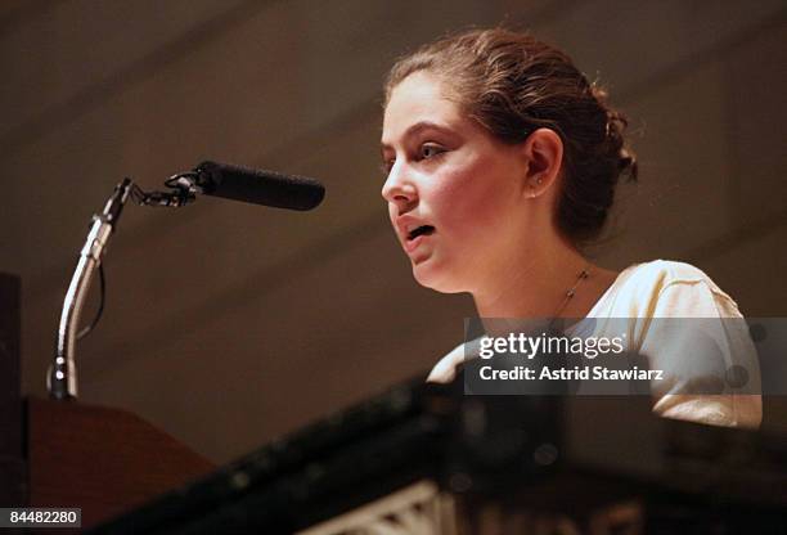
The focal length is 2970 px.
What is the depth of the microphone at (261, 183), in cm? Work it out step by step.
Opposite edges: (197, 175), (324, 199)
Physical size across the view ≈ 21.6 cm
Size in pixels = √((324 - 197)² + (199 - 175)²) = 129 px
Distance from the camera = focal length × physical size / size in pixels = 2970 × 21.6 / 129 = 497.3 cm
